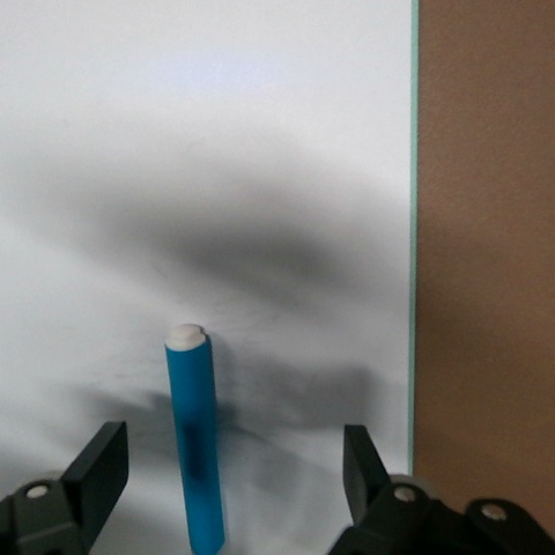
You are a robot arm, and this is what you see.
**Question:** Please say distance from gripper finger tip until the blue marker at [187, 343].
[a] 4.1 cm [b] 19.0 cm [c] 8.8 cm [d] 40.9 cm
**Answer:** [a] 4.1 cm

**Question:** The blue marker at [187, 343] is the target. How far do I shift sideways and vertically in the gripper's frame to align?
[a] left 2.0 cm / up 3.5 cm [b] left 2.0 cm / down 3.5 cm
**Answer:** [a] left 2.0 cm / up 3.5 cm

